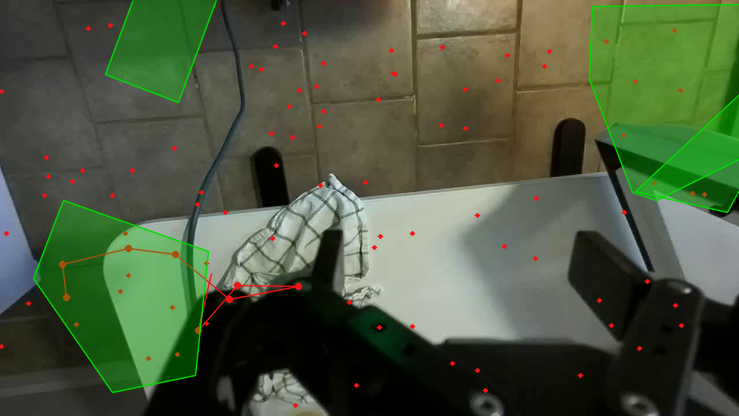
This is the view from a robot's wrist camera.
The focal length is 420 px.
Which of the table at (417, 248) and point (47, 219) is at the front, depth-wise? table at (417, 248)
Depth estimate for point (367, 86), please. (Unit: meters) 1.26
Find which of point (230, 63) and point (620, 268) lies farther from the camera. point (230, 63)
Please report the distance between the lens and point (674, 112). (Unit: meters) 1.39
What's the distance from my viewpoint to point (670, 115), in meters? 1.40
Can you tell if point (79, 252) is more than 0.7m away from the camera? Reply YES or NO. YES
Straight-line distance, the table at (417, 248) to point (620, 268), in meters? 0.49
